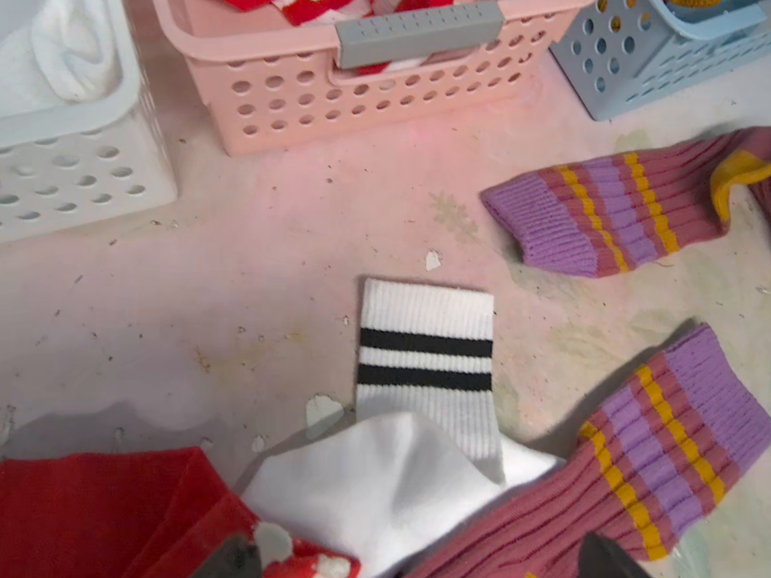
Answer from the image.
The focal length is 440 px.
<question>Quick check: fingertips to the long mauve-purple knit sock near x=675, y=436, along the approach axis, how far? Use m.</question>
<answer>about 0.124 m</answer>
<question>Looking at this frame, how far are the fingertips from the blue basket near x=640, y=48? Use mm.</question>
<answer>about 270 mm</answer>
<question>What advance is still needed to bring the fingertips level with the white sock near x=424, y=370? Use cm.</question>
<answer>about 12.7 cm</answer>
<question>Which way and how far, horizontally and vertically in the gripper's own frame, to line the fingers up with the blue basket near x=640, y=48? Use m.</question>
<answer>right by 0.126 m and up by 0.087 m</answer>
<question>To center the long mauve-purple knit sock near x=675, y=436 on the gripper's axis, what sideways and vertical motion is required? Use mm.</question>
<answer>right by 143 mm and down by 94 mm</answer>
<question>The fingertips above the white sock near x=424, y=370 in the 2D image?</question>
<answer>no</answer>
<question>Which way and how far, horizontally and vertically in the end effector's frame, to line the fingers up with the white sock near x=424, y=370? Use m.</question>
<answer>right by 0.002 m and down by 0.054 m</answer>
